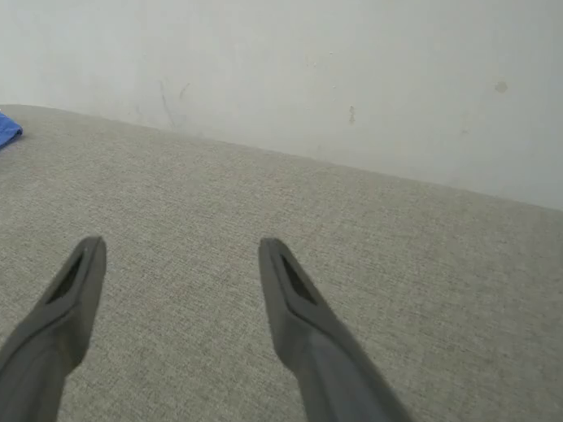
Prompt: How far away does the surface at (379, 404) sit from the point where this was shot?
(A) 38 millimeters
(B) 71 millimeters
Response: B

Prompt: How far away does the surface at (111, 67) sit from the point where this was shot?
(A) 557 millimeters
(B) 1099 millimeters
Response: A

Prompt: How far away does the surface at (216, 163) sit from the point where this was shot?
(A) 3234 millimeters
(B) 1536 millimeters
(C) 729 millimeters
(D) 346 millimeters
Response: D

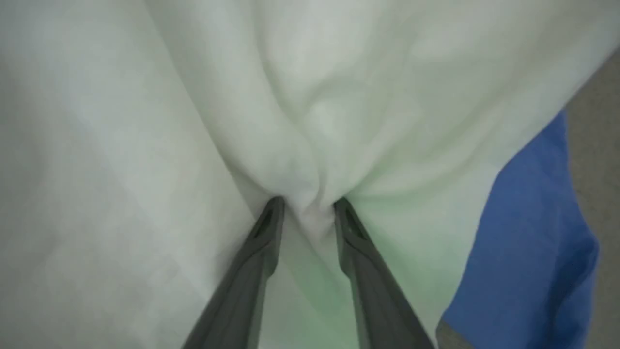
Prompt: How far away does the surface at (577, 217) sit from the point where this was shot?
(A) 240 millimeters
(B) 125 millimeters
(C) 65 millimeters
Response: B

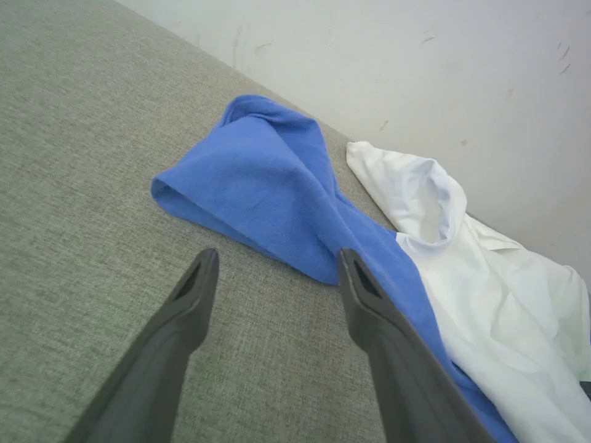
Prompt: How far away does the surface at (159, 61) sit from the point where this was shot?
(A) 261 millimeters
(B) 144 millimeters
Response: A

